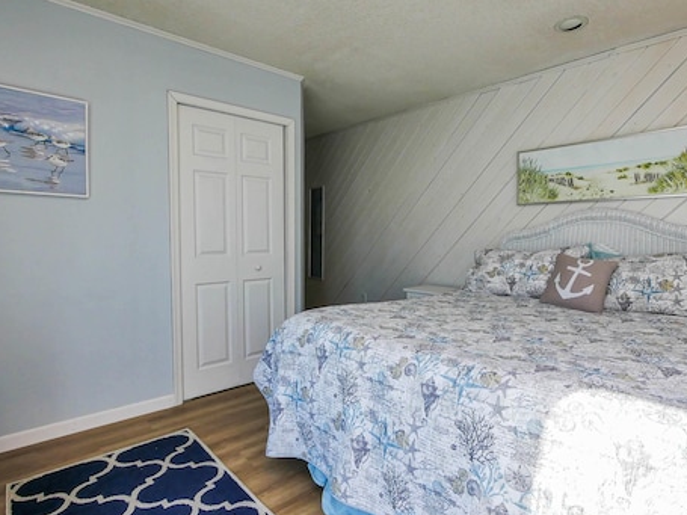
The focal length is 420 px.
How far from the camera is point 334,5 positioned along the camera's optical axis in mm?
2340

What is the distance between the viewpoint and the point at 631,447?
34.7 inches

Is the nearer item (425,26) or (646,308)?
(646,308)

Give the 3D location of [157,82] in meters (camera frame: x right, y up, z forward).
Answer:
(-1.18, 1.13, 2.80)

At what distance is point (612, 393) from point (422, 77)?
2921mm

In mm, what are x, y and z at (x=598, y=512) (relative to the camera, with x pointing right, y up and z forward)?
(587, -586, 900)

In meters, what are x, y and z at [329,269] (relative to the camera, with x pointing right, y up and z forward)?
(-0.15, -0.16, 5.32)

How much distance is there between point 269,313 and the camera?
11.3ft

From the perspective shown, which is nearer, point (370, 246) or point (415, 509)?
point (415, 509)

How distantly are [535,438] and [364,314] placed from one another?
1.08m

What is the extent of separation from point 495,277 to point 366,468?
5.85 ft

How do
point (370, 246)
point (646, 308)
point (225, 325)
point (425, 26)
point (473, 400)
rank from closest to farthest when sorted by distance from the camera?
point (473, 400) < point (646, 308) < point (425, 26) < point (225, 325) < point (370, 246)

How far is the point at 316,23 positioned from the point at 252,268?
178cm

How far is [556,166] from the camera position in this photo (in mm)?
2941

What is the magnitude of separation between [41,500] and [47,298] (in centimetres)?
106

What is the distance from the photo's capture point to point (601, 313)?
2146mm

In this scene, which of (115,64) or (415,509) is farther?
(115,64)

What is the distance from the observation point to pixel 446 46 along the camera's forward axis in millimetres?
2748

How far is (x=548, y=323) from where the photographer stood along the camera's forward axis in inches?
74.8

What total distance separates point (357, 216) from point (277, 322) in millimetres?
1831

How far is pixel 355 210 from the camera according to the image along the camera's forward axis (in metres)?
4.85

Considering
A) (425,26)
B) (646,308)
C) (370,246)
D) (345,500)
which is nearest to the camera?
(345,500)

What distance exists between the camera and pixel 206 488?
6.29ft
